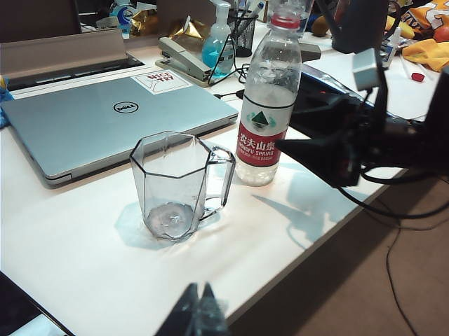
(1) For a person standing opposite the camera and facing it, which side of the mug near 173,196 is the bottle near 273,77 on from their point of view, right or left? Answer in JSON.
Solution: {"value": "left"}
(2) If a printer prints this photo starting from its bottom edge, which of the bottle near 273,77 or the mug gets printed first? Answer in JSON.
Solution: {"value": "the mug"}
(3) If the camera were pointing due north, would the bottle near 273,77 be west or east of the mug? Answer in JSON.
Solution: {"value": "east"}
